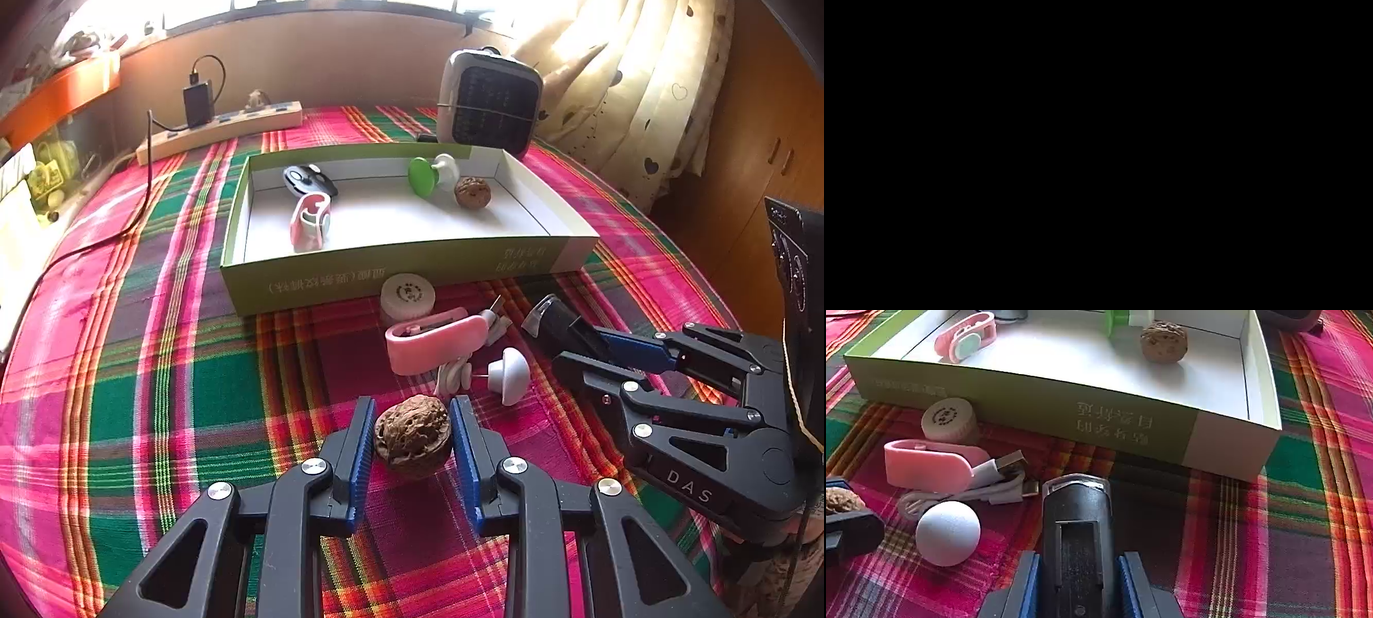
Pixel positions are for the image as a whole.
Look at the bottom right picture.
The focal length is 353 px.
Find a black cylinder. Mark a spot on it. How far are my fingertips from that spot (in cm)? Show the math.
Where the fingertips would meet: pixel (1078, 571), depth ≈ 12.9 cm
Black cylinder: pixel (1079, 565), depth ≈ 10.8 cm
Forward = object depth − fingertip depth = 10.8 − 12.9 = -2.1 cm
Right of the fingertips ≈ 0.0 cm
Down from the fingertips ≈ -0.8 cm
Distance = √(forward² + right² + down²) = √((-2.1)² + 0.0² + (-0.8)²) = 2.2 cm
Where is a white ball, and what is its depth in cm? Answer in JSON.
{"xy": [948, 525], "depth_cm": 12.0}
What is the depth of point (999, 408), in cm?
16.7
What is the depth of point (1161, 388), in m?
0.196
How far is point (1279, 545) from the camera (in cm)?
13.3
